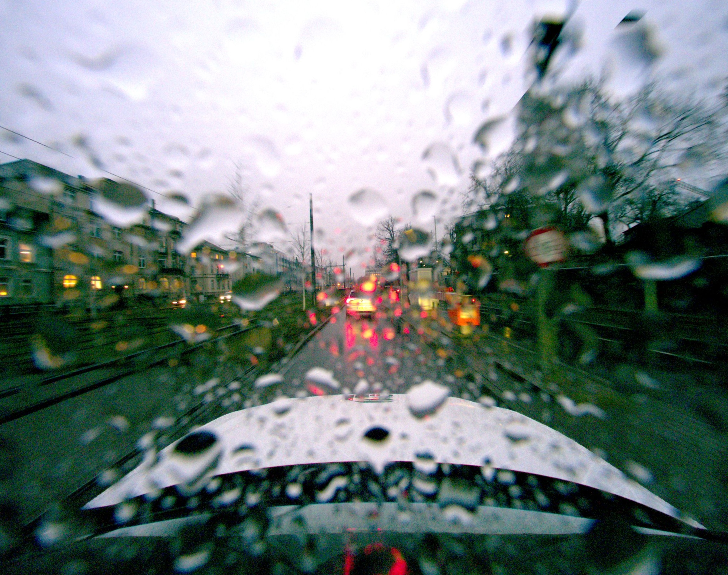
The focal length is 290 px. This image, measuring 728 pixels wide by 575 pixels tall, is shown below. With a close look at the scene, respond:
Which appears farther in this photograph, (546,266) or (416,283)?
(416,283)

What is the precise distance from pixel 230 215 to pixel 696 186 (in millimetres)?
24994

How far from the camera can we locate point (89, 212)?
40523 mm

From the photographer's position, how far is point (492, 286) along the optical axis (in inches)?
170

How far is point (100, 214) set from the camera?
138 feet

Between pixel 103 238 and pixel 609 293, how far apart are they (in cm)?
5795

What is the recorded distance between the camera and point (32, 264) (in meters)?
33.6

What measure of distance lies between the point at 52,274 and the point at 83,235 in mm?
6837

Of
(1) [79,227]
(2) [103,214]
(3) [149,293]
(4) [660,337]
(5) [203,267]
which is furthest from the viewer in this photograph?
(5) [203,267]

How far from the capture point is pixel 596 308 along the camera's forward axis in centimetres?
1434

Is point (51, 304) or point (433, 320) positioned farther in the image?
point (51, 304)

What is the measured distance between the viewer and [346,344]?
46.7 ft

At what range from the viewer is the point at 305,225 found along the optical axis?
1954 cm

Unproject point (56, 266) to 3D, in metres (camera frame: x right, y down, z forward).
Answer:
(-37.77, -2.53, 36.26)

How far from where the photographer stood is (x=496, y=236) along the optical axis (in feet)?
13.0

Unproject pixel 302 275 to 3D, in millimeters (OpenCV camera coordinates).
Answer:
(-4007, -763, 19266)

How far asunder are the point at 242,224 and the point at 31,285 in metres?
42.0

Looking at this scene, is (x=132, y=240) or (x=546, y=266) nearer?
(x=546, y=266)

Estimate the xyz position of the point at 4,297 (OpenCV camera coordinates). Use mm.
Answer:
(-36340, 1052, 29928)

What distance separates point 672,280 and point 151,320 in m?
16.5

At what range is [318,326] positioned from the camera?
10.8 meters

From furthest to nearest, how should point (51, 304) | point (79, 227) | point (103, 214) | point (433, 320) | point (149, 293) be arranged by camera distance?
point (149, 293)
point (103, 214)
point (79, 227)
point (51, 304)
point (433, 320)

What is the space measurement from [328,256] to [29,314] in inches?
1227
